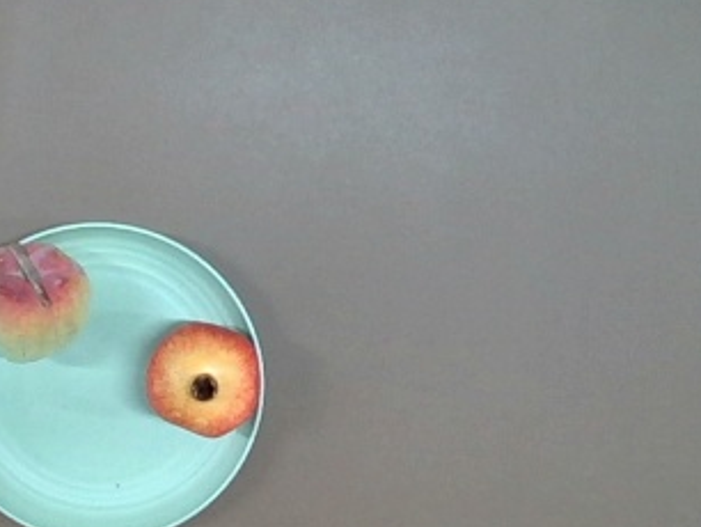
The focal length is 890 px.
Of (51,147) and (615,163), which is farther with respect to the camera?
(615,163)

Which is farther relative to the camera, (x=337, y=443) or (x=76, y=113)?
(x=337, y=443)

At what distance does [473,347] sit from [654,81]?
22.0 centimetres

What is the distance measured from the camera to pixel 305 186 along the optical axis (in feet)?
2.024

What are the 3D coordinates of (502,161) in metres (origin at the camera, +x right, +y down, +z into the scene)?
(0.102, -0.070, 0.641)

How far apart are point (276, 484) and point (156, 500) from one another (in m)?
0.087

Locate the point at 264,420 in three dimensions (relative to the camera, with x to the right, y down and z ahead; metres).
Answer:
(-0.062, 0.113, 0.631)

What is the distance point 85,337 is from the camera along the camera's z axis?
0.592 metres

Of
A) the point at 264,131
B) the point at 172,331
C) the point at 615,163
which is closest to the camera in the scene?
the point at 172,331

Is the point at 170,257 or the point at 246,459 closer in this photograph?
the point at 170,257

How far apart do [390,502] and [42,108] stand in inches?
14.73

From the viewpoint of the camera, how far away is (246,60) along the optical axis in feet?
1.965

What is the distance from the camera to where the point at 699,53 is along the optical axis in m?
0.659

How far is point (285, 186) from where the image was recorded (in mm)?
614

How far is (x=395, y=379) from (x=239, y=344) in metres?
0.131

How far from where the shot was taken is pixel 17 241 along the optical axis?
1.910 feet

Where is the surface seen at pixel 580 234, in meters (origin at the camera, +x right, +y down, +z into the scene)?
(0.158, -0.019, 0.658)

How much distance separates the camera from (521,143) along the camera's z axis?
2.107 feet

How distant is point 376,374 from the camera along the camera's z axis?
64.3 cm

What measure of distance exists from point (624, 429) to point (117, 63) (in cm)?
44.8

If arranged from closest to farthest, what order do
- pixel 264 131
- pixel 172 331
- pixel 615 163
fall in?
1. pixel 172 331
2. pixel 264 131
3. pixel 615 163

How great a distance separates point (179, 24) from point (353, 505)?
0.362 m

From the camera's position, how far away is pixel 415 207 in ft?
2.079
